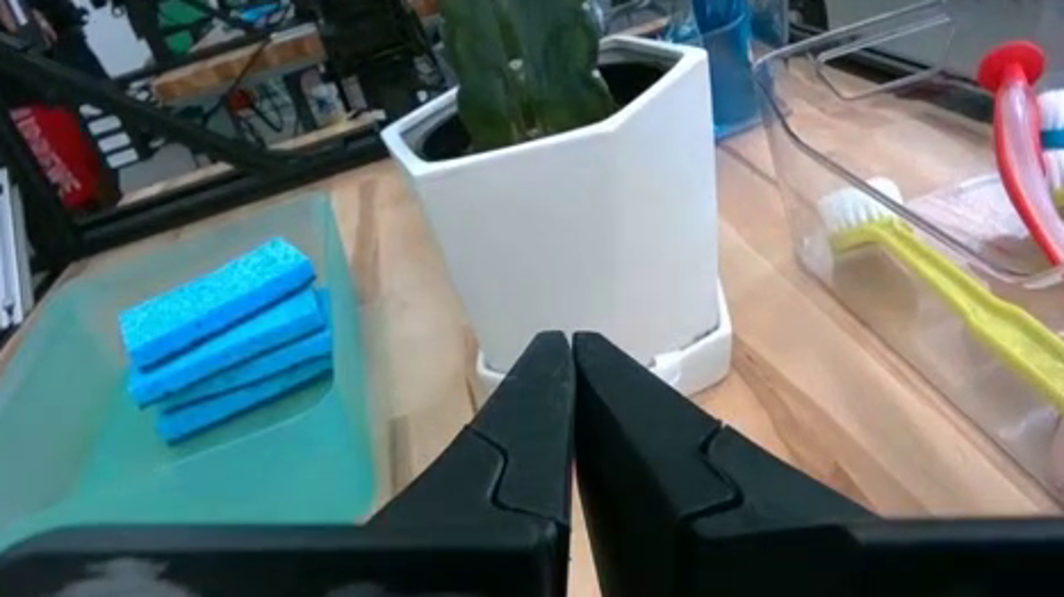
Which side of centre, left or right, is the only one the light-blue sponge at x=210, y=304 is absent from? -> Right
If the camera had to face away from the light-blue sponge, which way would it rotate, right or left? -> Right
